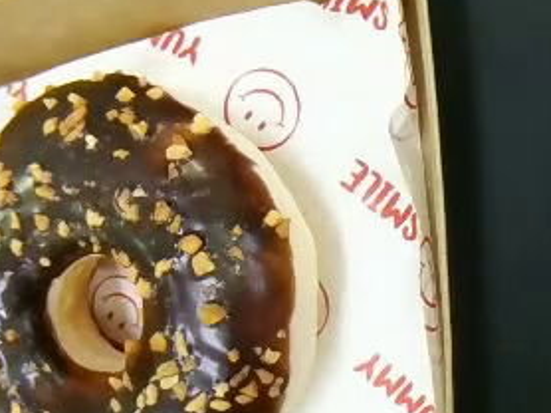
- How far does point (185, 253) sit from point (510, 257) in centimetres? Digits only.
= 6.8
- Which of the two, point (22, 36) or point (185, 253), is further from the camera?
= point (22, 36)
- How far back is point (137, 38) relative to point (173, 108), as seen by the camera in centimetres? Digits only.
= 2.7
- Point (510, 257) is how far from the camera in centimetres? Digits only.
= 14.5
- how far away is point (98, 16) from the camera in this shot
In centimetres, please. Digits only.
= 15.3
